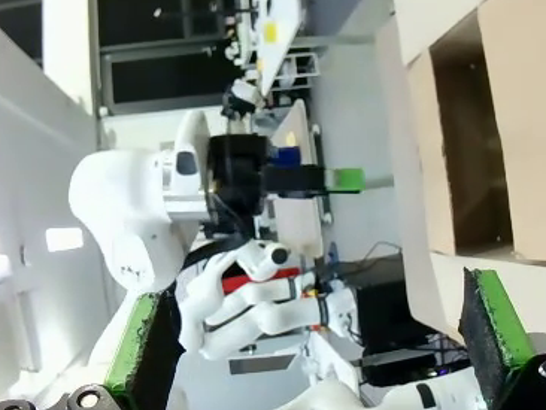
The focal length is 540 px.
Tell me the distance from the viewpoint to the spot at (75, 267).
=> approx. 409 centimetres
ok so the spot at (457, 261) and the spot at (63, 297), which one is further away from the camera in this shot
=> the spot at (63, 297)
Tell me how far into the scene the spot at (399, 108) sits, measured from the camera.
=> approx. 103 centimetres
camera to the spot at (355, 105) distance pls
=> approx. 370 centimetres
